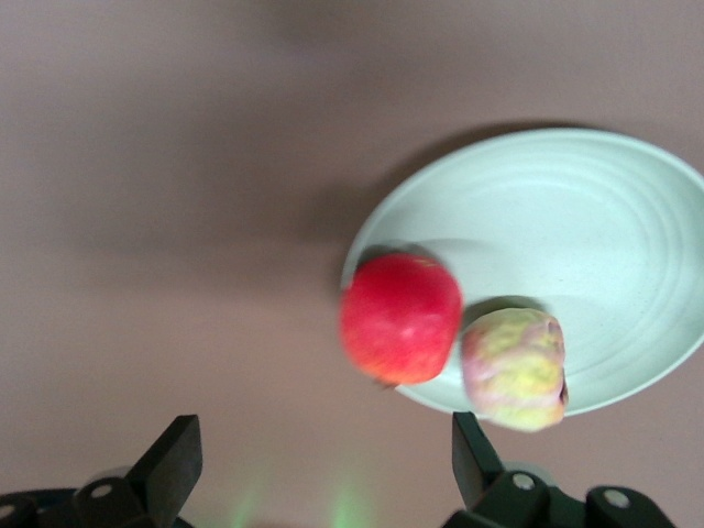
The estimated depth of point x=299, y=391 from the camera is 15 in.
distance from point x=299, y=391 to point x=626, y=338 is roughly 10 in
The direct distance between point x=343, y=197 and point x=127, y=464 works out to 18 in.
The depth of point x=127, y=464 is 20 in.
